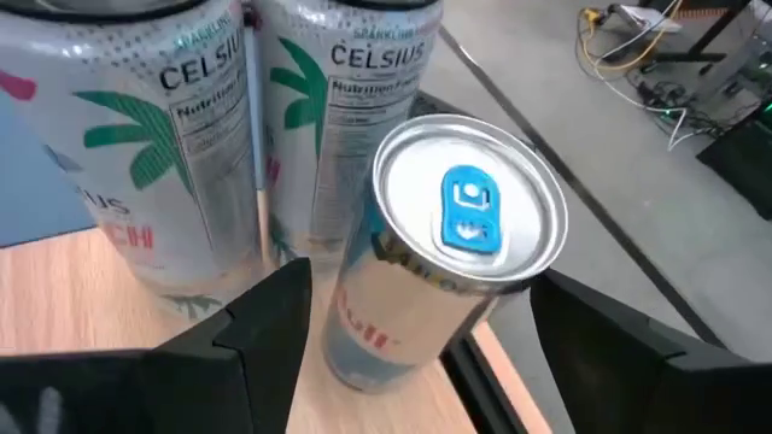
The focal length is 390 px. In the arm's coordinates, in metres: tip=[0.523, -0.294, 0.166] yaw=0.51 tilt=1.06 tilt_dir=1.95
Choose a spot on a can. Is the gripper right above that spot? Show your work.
Can: at (446, 265)
Going straight down, the gripper lands at: (427, 284)
Offset right in the image ≈ -0.003 m
Offset up in the image ≈ -0.007 m (as if seen from straight overhead; perspective puts the point's pixel above the landing spot)
Image right, in the arm's axes = (cos(yaw), sin(yaw)) = (cos(0.51), sin(0.51)) = (0.873, 0.488)
Image up, in the arm's axes = (-sin(yaw), cos(yaw)) = (-0.488, 0.873)
Move = offset right × image right + offset up × image up = -0.003 × (0.873, 0.488) + (-0.007) × (-0.488, 0.873) = (0.001, -0.008) m
Goal = tip + move = (0.523, -0.294) + (0.001, -0.008) = (0.524, -0.302) m
Length of the move = √(0.001² + (-0.008)²) = 0.008 m
Lined up (within 0.02 m)? 0.008 < 0.02, so yes
